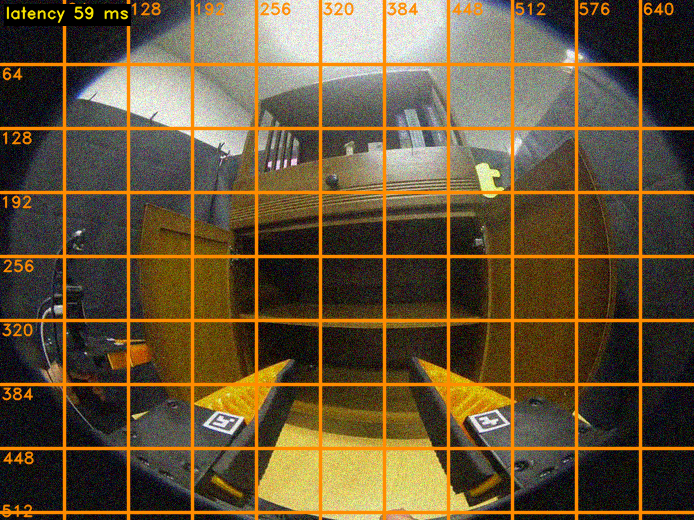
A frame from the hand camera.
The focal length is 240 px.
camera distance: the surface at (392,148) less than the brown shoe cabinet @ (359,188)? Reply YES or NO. NO
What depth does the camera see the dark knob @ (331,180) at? Approximately 42.6 cm.
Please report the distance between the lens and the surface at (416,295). It's roughly 74.1 cm from the lens.
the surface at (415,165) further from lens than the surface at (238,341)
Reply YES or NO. NO
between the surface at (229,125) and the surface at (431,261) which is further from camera Probably the surface at (229,125).
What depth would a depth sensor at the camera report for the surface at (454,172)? Maybe 38.0 cm.
